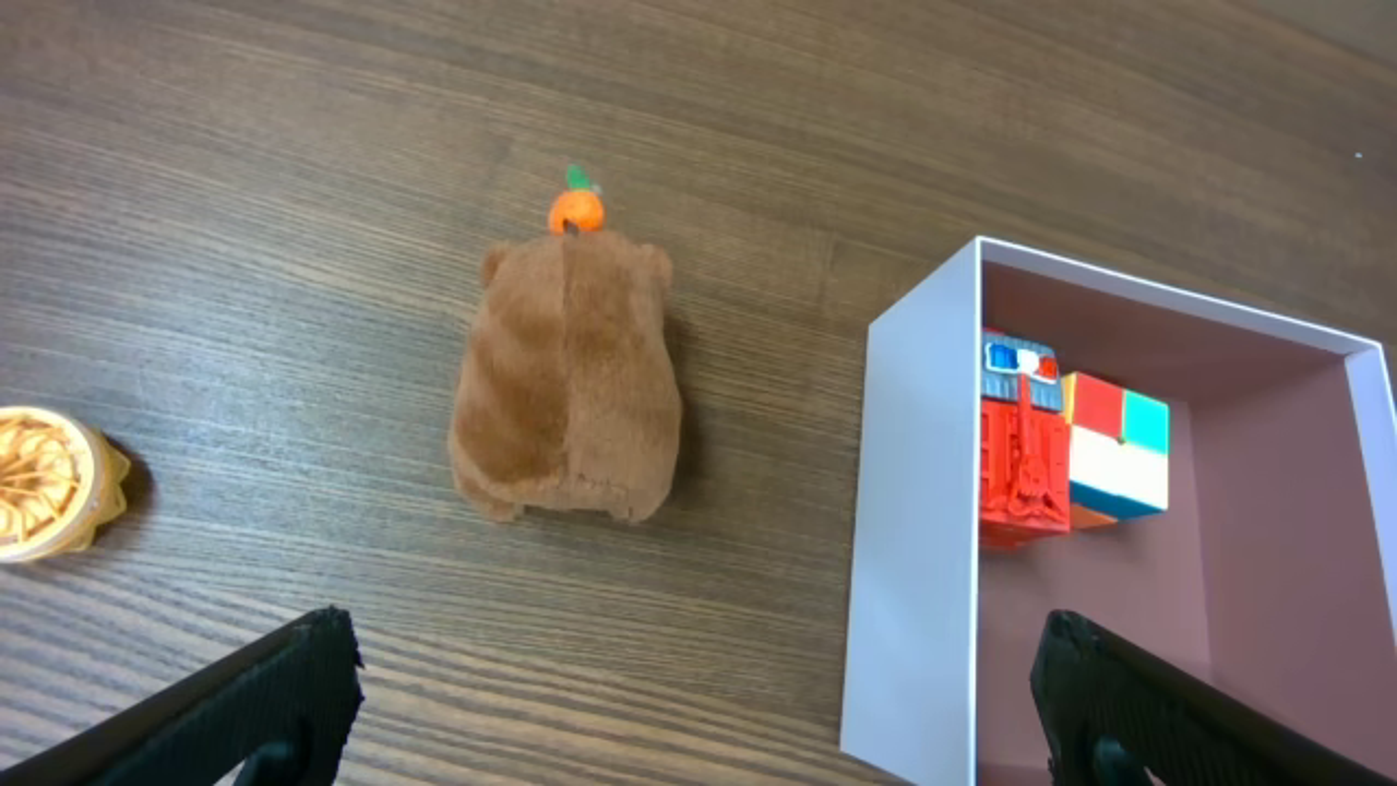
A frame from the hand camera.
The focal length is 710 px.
From the camera's view, to catch the brown plush toy near x=564, y=380 before it topples sideways into the red robot toy near x=1016, y=463, put the support on its right or left side? Right.
To separate the red robot toy near x=1016, y=463 from the brown plush toy near x=564, y=380 by inserting the gripper between them, on which side of the red robot toy near x=1016, y=463 does it enter in the image, left or right? Left.
